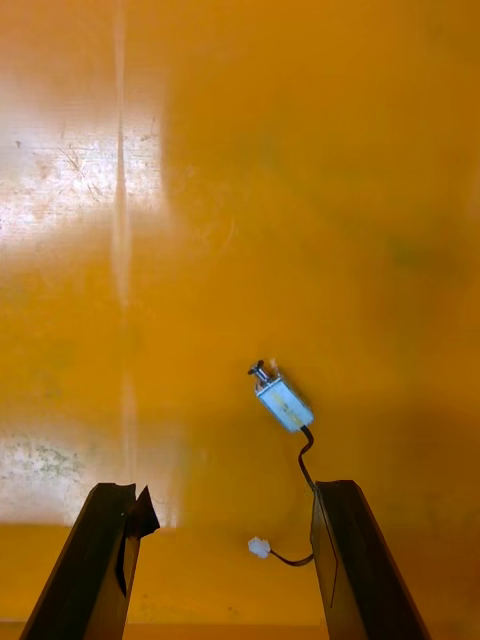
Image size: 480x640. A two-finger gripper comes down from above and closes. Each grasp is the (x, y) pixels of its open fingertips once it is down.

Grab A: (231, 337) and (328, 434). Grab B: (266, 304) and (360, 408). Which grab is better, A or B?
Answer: A

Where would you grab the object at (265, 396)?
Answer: [[243, 417], [314, 361]]

